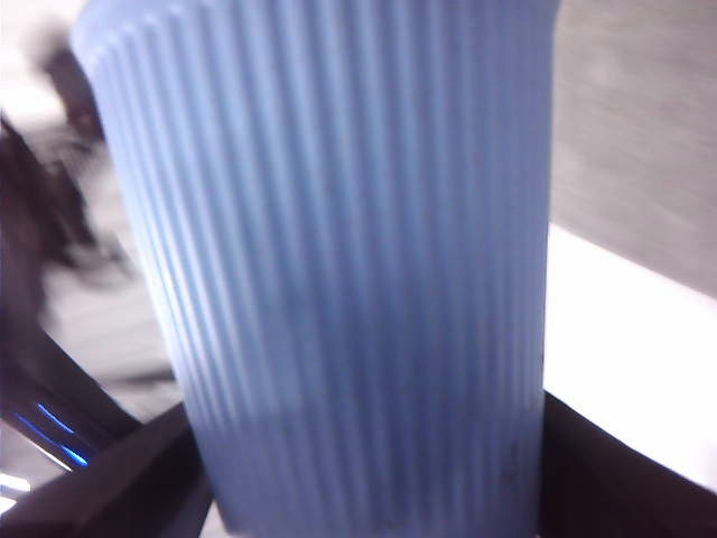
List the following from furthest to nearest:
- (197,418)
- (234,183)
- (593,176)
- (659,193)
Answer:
(593,176) → (659,193) → (197,418) → (234,183)

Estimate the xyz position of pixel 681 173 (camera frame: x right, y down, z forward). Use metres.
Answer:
(0.148, -0.045, 0.240)

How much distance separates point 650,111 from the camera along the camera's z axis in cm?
24.6

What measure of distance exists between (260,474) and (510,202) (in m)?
0.06

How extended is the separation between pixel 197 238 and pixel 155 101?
18 millimetres

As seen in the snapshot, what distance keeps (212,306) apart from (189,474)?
43mm

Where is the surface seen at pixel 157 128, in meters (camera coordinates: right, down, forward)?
(-0.027, -0.018, 0.065)

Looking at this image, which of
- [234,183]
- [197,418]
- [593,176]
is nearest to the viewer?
[234,183]

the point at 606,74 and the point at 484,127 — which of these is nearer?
the point at 484,127

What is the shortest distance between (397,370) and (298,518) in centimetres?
2.9

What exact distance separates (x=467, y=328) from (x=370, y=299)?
1.5 cm

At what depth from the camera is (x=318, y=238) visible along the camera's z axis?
0.06 m

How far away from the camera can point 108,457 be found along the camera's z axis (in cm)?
8.4

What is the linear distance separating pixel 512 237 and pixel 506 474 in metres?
0.04

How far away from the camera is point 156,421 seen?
9.8 cm

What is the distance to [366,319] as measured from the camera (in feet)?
0.22

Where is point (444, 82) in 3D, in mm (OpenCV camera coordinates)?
(9, -22, 62)

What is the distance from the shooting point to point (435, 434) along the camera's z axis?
0.247ft

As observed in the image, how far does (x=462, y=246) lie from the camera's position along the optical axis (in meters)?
0.07

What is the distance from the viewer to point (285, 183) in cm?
6.2

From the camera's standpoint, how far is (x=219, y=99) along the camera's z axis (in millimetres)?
60

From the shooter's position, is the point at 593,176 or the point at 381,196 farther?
the point at 593,176

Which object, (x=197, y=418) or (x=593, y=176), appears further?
(x=593, y=176)
